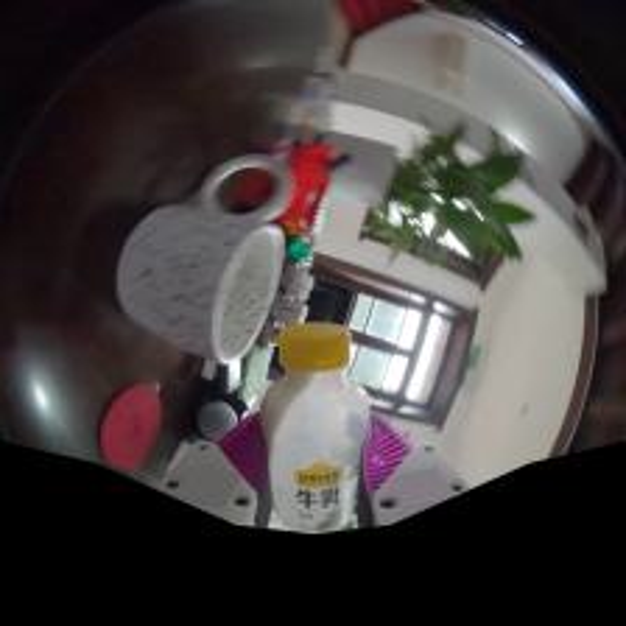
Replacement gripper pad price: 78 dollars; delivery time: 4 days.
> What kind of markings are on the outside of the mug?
Short dark flecks
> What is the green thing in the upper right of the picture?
Plant
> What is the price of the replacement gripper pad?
The replacement gripper pad costs 78 dollars.
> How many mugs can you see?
You can see one mug.
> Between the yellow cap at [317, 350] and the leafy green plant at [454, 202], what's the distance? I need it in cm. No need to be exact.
46 cm
